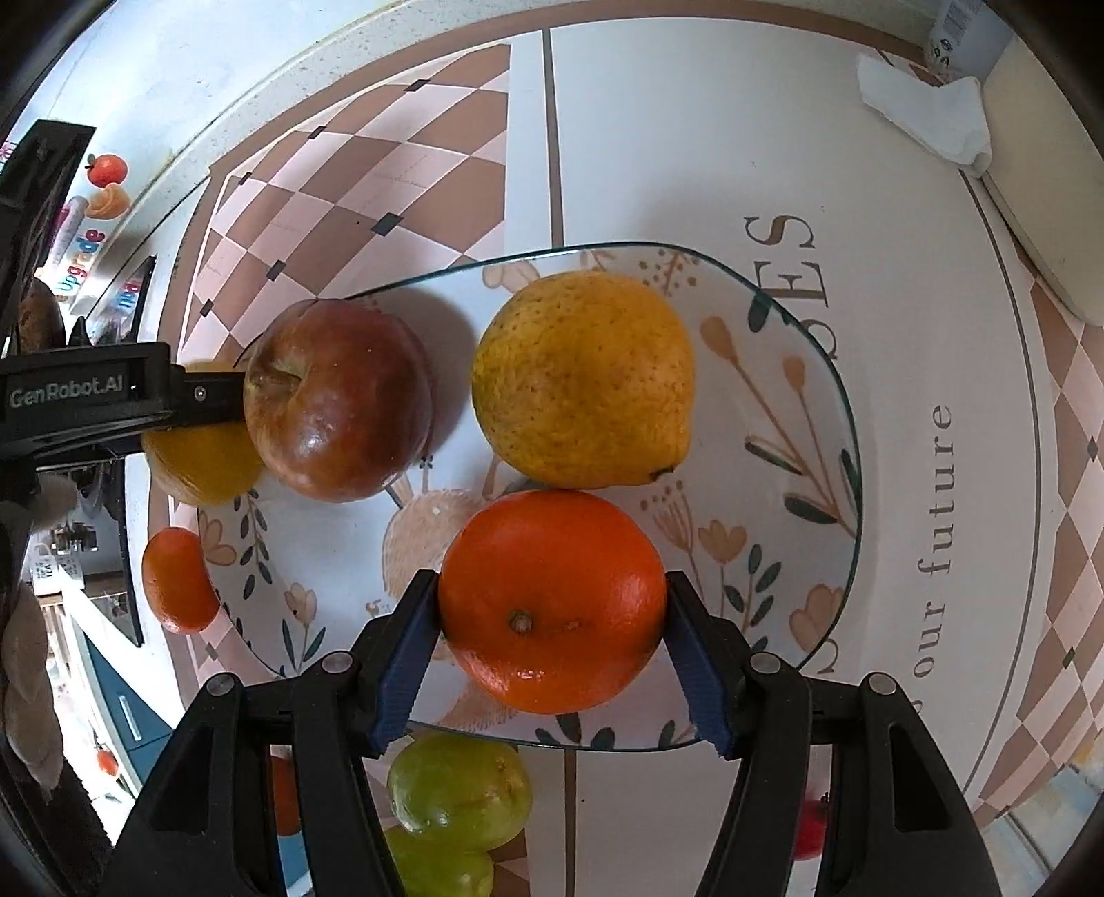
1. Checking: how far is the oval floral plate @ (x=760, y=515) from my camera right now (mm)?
121 mm
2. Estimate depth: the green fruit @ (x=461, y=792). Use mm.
112 mm
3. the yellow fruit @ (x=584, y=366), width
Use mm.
52 mm
